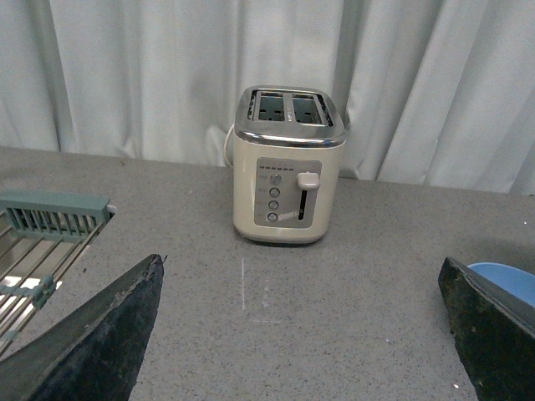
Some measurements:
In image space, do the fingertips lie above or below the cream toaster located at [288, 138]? below
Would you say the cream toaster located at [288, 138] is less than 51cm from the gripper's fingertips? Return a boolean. true
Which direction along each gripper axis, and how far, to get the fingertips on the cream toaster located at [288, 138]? right by 1.7cm, then down by 6.9cm, then forward by 32.4cm
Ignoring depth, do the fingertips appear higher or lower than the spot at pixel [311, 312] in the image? higher
